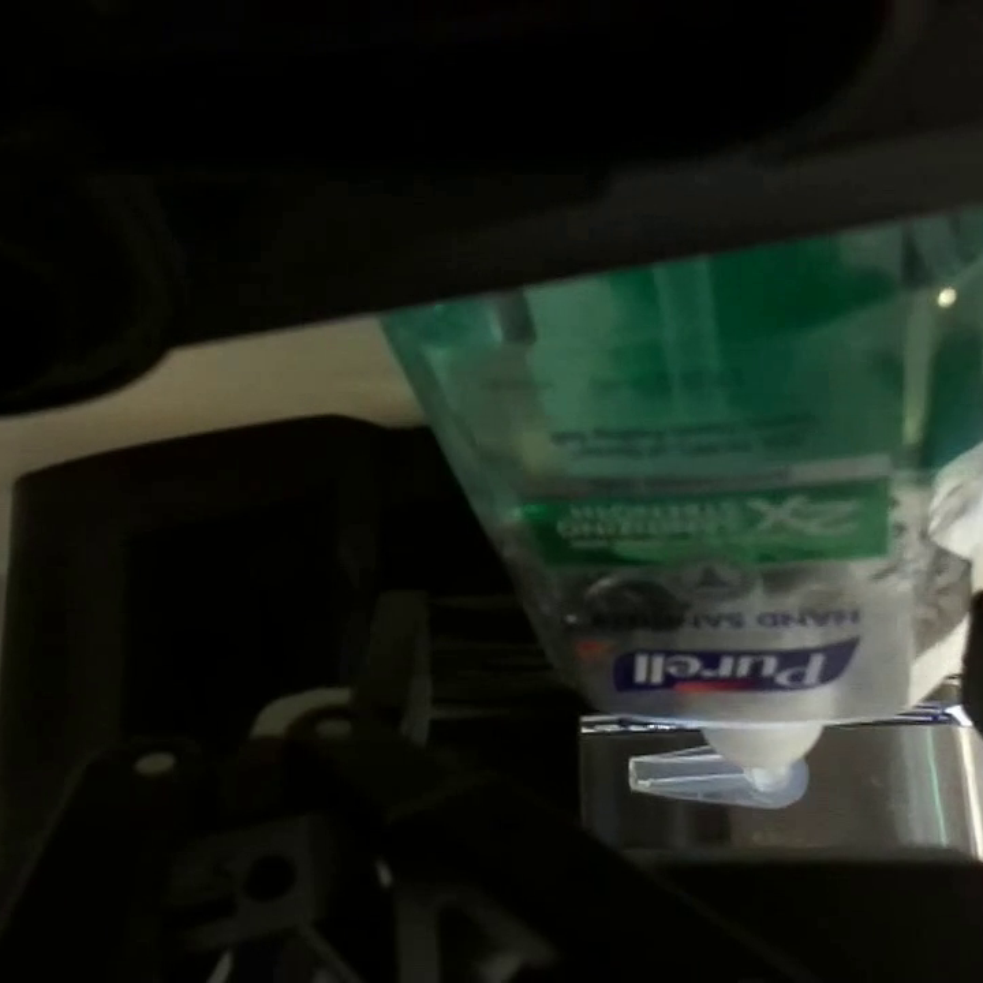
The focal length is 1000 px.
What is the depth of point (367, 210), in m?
0.092
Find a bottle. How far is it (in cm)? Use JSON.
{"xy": [710, 414], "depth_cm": 12.0}
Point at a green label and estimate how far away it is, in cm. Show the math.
Location: (802, 523)
Endpoints: (537, 541), (887, 517)
Span in pixels = √((887 − 537)² + (541 − 517)²) = 351 px
Real span ≈ 4.7 cm
Depth = focal length × real span ÷ span in pixels = 1000 × 4.7 ÷ 351 = 13.4 cm
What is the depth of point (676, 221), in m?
0.093
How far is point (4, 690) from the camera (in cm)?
26.5
